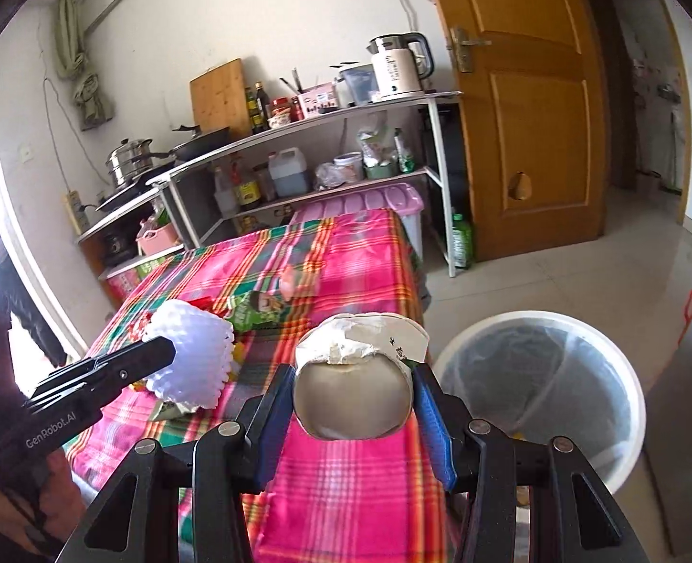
What's the distance to the spot at 285,353 from the camera position? A rough figure will do.
Roughly 290 millimeters from the viewpoint.
Work out how far the spot at 143,218 is from the spot at 108,293. A rough figure will do.
About 475 millimeters, straight-line.
Depth estimate for the spot at 406,121, please. A rough figure will do.
1209 millimeters or so.
Which object has the greater depth, the spot at 143,218 or the spot at 205,136?
The spot at 143,218.
Report the depth value at the spot at 324,58. A rough figure will do.
Roughly 1071 millimeters.
Find the depth of the spot at 108,293. A rough figure will do.
Approximately 1232 millimeters.
Taking 2200 millimeters as the threshold, is the spot at 102,234 beyond it from the camera?
no
